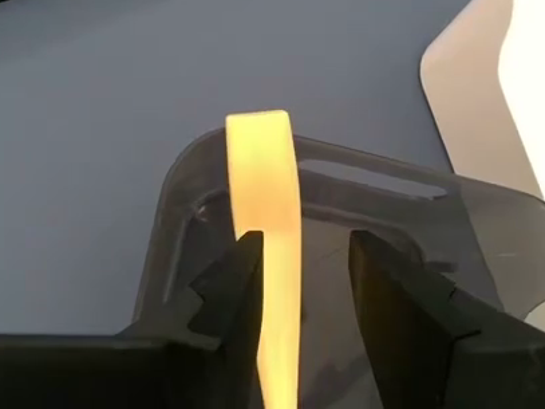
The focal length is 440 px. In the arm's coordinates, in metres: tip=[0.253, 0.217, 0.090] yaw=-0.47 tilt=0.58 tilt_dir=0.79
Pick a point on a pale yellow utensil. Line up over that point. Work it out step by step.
Pale yellow utensil: pixel (268, 216)
Going straight down, the gripper lands at: (293, 249)
Gap right in the image ≈ -0.008 m
Gap up in the image ≈ 0.009 m
Image right, in the arm's axes = (cos(yaw), sin(yaw)) = (cos(-0.47), sin(-0.47)) = (0.892, -0.453)
Image up, in the arm's axes = (-sin(yaw), cos(yaw)) = (0.453, 0.892)
Move = gap right · image right + gap up · image up = -0.008 · (0.892, -0.453) + 0.009 · (0.453, 0.892) = (-0.003, 0.012) m
New position = tip + move = (0.253, 0.217) + (-0.003, 0.012) = (0.250, 0.229) m
Distance to move = √((-0.003)² + 0.012²) = 0.012 m
Lined up before the move (within 0.02 m)? 0.012 < 0.02, so yes
